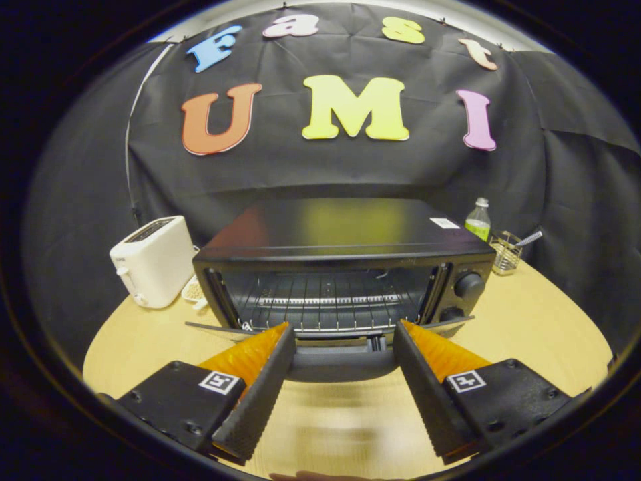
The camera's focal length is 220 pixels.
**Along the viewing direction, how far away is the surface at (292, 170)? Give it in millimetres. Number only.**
648

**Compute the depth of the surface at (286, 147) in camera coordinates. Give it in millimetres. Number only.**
621

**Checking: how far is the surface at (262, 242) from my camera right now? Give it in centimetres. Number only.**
22.3

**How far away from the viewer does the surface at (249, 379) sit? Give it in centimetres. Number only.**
7.6

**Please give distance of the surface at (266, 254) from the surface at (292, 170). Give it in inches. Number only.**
20.5

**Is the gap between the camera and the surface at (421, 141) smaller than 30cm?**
No.

